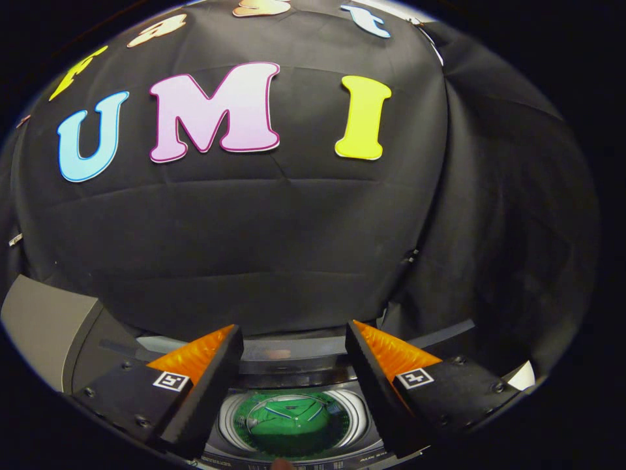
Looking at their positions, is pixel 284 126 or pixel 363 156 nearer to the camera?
pixel 284 126

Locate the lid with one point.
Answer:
(50, 326)

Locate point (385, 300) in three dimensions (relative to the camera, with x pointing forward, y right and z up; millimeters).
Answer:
(939, 353, -353)

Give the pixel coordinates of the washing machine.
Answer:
(291, 417)

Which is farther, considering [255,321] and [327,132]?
[255,321]

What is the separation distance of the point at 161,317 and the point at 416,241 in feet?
3.73

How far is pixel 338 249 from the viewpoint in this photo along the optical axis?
721mm

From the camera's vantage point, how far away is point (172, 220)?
0.53 m

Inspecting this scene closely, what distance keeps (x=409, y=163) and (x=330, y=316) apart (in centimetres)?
77.6

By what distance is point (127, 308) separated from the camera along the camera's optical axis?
2.030 feet

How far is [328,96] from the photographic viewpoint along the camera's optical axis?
47.0 cm

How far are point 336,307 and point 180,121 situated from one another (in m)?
0.95

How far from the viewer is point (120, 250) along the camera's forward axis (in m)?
0.51

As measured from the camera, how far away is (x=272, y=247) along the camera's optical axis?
65.6 centimetres

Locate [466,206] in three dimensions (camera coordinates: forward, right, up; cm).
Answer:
(58.5, 52.5, 11.6)

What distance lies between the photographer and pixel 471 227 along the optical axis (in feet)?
1.90

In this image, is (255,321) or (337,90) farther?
(255,321)

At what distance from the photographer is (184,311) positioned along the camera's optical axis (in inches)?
27.34

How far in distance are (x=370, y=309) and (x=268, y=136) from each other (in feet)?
3.01
